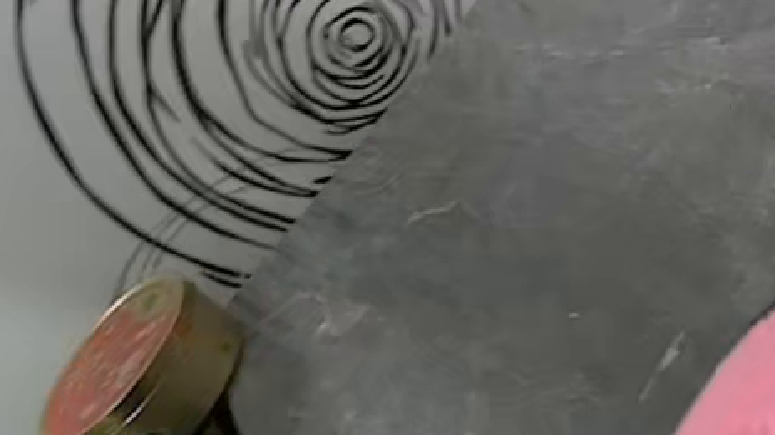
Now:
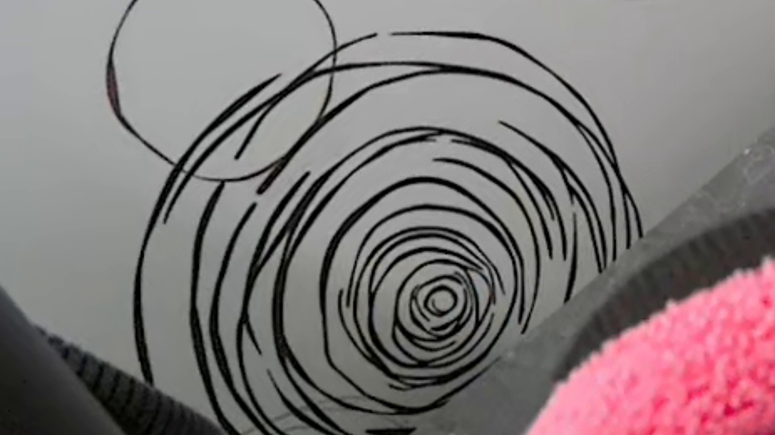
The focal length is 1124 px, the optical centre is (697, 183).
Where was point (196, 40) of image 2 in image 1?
out of view
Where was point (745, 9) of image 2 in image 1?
out of view
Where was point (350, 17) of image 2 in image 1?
out of view
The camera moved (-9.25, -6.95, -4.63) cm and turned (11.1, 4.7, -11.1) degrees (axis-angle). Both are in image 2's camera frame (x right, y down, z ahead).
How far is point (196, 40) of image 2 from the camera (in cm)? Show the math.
Match in image 1: out of view, so can't triangulate
Estimated depth ≈ 62.1 cm
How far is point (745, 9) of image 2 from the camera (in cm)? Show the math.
Match in image 1: out of view, so can't triangulate
Estimated depth ≈ 79.7 cm
